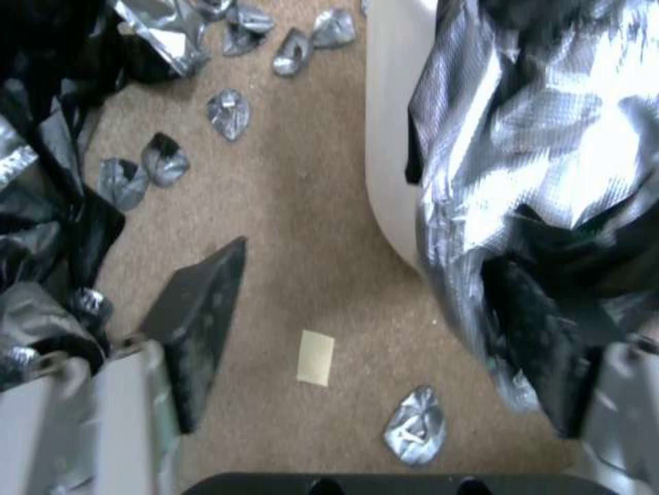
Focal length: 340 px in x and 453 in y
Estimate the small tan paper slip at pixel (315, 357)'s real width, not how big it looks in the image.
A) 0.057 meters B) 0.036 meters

B

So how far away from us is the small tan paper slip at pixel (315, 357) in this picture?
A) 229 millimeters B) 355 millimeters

B

